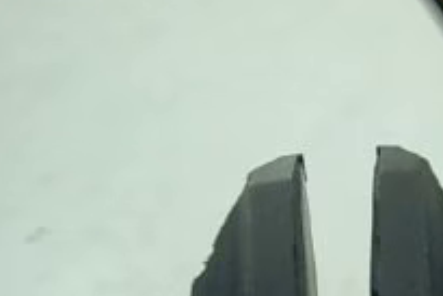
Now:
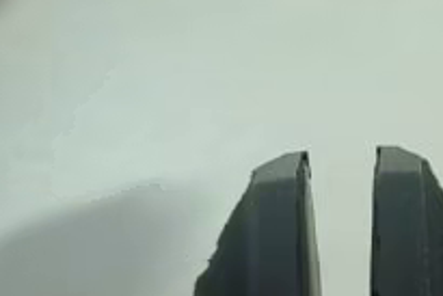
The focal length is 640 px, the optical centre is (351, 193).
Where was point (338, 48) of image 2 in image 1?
[57, 98]
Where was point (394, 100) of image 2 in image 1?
[119, 130]
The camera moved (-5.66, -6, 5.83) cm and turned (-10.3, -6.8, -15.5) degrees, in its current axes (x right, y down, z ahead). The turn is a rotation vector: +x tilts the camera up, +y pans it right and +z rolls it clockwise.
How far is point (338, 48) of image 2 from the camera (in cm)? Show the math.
Same point in image 1: (57, 98)
Lens distortion: small
Corrected for the turn = (57, 98) rotated by (10.3, 6.8, 15.5) degrees = (182, -83)
Shift in x = 182 - 338 = -156 px
Pixels from centre = 182 - 351 = -169 px
Depth = (focal length * move right - pixels from centre * move ahead) / shift = (640 * (-5.66) - (-169) * 5.83) / (-156) = (-3622.4 - (-985.27)) / (-156) = -2637.13 / (-156) = 16.9 cm
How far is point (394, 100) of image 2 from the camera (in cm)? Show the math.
Same point in image 1: (119, 130)
Lens distortion: small
Corrected for the turn = (119, 130) rotated by (10.3, 6.8, 15.5) degrees = (234, -35)
Shift in x = 234 - 394 = -160 px
Pixels from centre = 234 - 351 = -117 px
Depth = (focal length * move right - pixels from centre * move ahead) / shift = (640 * (-5.66) - (-117) * 5.83) / (-160) = (-3622.4 - (-682.11)) / (-160) = -2940.29 / (-160) = 18.4 cm
